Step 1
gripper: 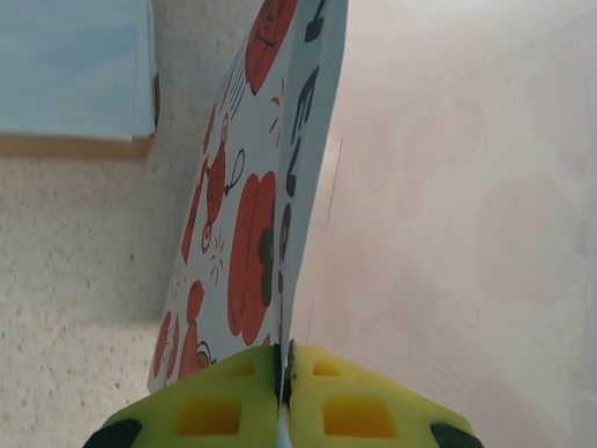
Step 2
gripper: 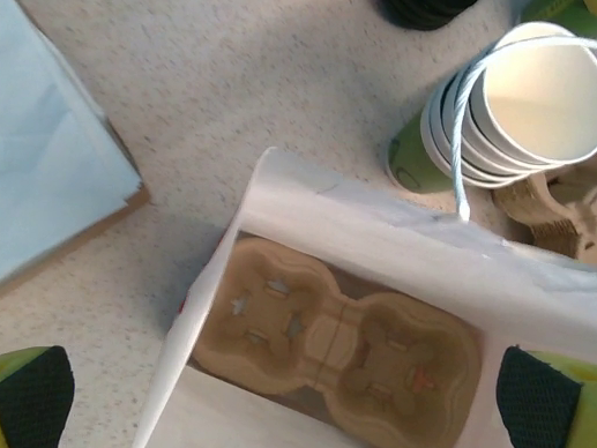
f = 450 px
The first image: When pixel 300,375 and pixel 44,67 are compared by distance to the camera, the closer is pixel 300,375.
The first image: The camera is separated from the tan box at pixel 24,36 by 33 centimeters.
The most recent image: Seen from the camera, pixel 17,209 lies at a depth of 30 centimeters.
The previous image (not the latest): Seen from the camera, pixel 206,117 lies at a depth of 44 centimeters.
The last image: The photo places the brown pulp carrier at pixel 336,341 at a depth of 34 centimeters.
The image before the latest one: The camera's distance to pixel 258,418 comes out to 6 centimeters.
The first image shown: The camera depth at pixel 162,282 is 39 centimeters.
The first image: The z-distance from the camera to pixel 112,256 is 38 centimeters.
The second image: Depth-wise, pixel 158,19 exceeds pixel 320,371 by 6 centimeters.
